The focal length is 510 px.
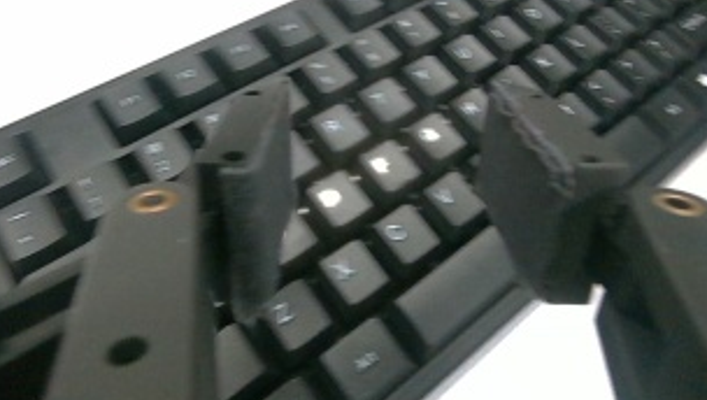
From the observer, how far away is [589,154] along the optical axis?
3.23 inches

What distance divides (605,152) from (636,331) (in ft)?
0.09

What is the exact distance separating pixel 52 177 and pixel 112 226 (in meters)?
0.08

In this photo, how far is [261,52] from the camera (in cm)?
16.0

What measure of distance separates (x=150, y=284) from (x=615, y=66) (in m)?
0.18

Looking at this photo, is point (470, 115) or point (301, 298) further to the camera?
point (470, 115)

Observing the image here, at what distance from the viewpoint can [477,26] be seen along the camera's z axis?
0.606 ft

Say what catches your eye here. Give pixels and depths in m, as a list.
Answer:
- keyboard (556, 19): 0.185 m

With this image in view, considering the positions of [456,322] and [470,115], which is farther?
[470,115]

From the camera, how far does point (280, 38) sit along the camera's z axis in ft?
0.54

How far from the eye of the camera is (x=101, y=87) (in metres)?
0.15

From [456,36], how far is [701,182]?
107mm

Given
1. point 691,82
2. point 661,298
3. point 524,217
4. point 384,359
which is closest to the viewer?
point 661,298

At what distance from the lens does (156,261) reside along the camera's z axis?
0.07m

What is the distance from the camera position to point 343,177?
5.70 inches

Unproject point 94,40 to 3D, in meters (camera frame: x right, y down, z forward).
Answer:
(-0.095, -0.058, 0.180)

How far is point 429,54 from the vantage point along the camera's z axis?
17.5 centimetres

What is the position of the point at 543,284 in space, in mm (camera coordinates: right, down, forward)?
(32, 14, 87)
